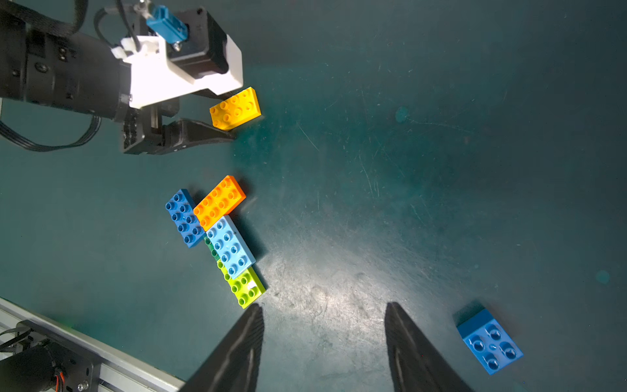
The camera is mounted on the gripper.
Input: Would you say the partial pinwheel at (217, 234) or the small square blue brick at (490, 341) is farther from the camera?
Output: The partial pinwheel, it's more distant.
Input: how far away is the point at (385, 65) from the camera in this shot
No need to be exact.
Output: Its depth is about 24 cm.
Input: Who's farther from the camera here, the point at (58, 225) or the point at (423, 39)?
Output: The point at (58, 225) lies farther out.
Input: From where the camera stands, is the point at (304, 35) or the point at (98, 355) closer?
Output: That would be the point at (304, 35).
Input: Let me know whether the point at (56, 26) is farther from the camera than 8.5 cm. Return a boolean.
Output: True
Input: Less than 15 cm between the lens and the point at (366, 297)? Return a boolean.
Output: False
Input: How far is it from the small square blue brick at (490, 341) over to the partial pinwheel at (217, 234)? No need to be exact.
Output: roughly 29 cm
